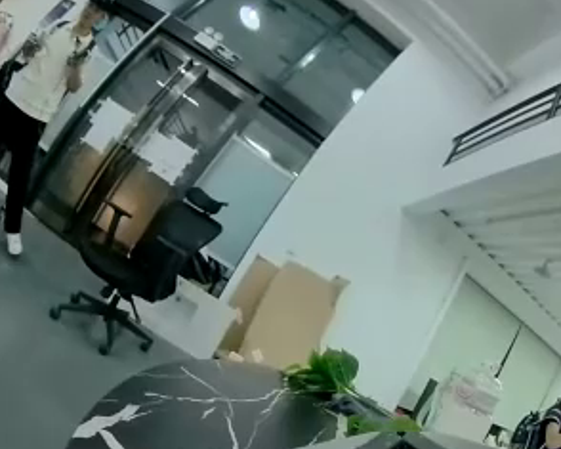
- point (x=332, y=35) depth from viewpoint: 3.798 metres
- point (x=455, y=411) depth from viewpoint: 0.295 metres
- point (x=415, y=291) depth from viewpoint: 3.083 metres
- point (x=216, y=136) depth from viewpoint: 3.467 metres
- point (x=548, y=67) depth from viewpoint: 2.508 metres
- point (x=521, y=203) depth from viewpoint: 2.108 metres
